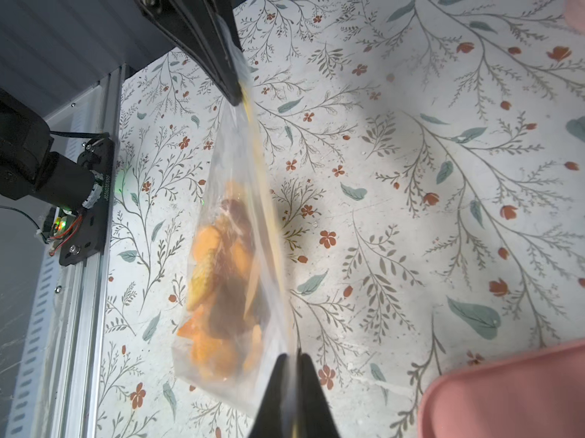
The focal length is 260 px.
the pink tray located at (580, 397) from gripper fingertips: 17.2 cm.
